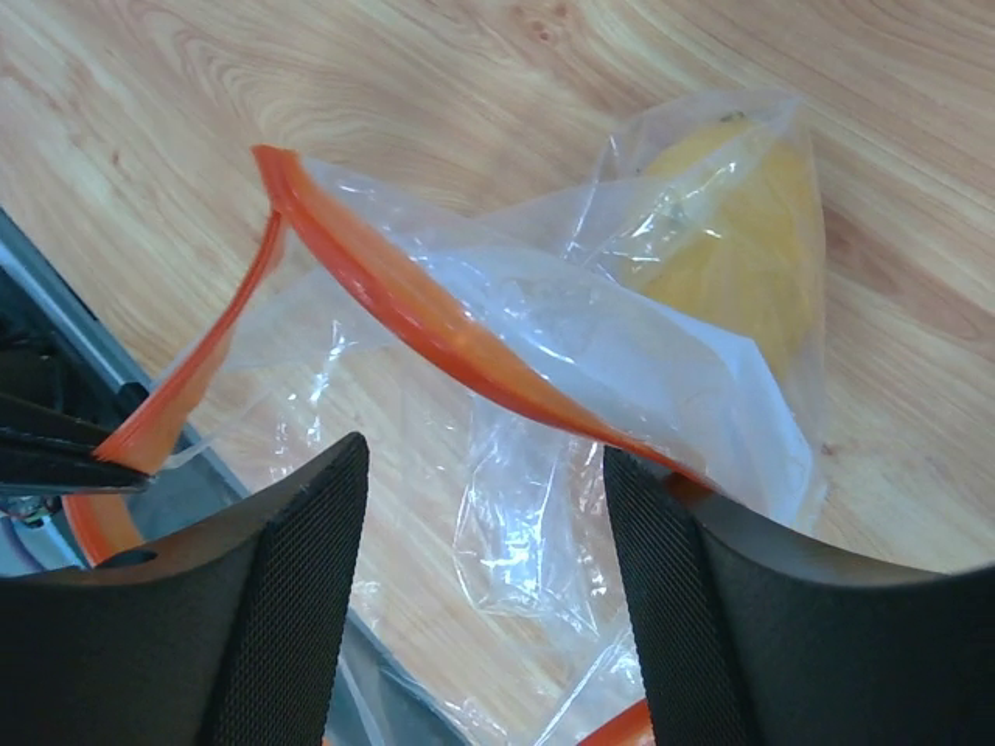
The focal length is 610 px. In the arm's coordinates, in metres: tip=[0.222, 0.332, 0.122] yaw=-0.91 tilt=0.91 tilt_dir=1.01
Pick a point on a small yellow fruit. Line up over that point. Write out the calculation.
Small yellow fruit: at (743, 218)
Spot straight below the gripper: (594, 412)
Offset right in the picture: about 0.057 m
Offset up in the picture: about 0.067 m
Picture right, in the arm's axes = (cos(yaw), sin(yaw)) = (cos(-0.91), sin(-0.91)) = (0.614, -0.790)
Picture up, in the arm's axes = (-sin(yaw), cos(yaw)) = (0.790, 0.614)
Move = offset right * picture right + offset up * picture up = 0.057 * (0.614, -0.790) + 0.067 * (0.790, 0.614) = (0.088, -0.004) m
Target = tip + move = (0.222, 0.332) + (0.088, -0.004) = (0.310, 0.328) m
Distance to move = sqrt(0.088^2 + (-0.004)^2) = 0.088 m
Lined up to begin with (within 0.02 m)? 0.088 >= 0.02, so no
